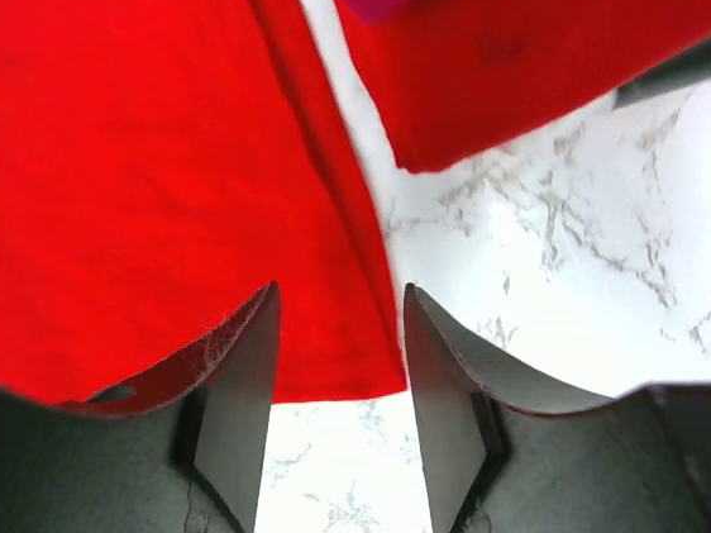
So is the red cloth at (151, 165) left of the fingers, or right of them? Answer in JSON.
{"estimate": "left"}
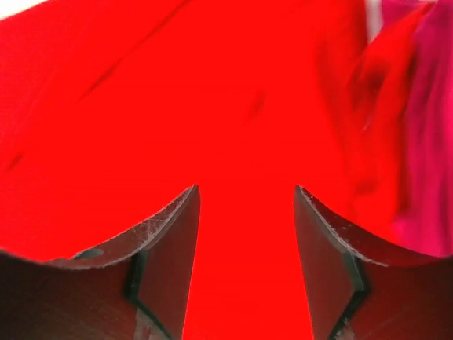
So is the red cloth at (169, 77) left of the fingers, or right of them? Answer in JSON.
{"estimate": "left"}
